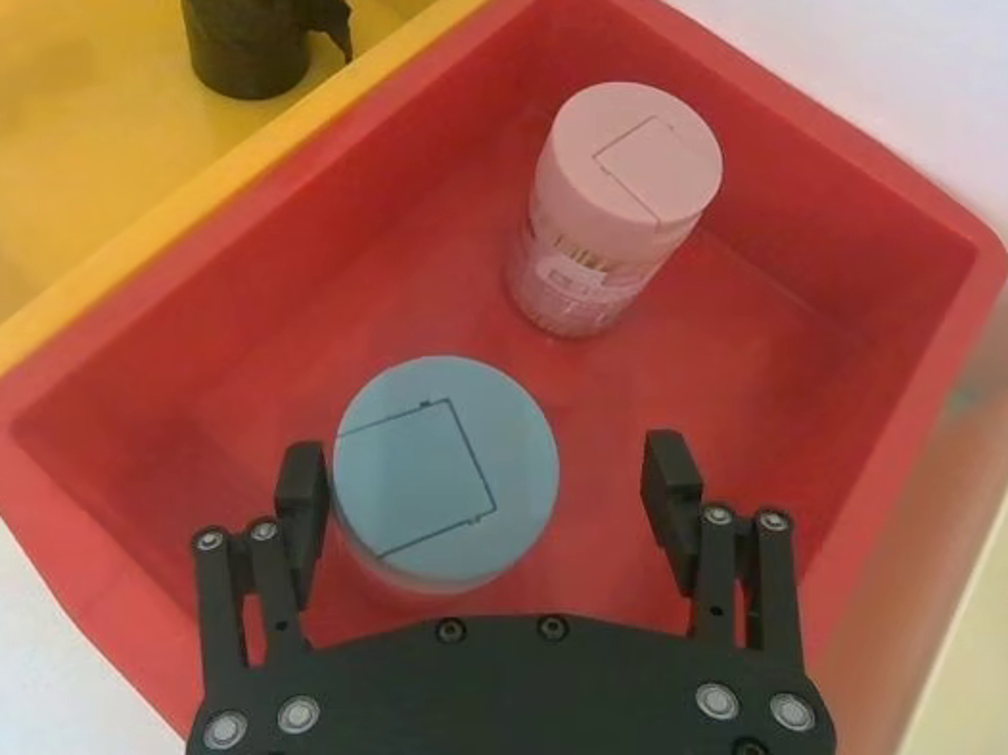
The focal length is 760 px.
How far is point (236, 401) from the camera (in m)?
0.24
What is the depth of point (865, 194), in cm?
23.8
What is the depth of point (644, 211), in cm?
19.9
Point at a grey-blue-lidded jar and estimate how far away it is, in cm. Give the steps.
Position in the image: (447, 478)
Edges: (444, 357), (444, 589)
Size in pixels = 589 - 357 = 232 px
Actual size ≈ 4.8 cm
Depth = focal length * actual size / size in pixels = 760 * 4.8 / 232 = 15.7 cm
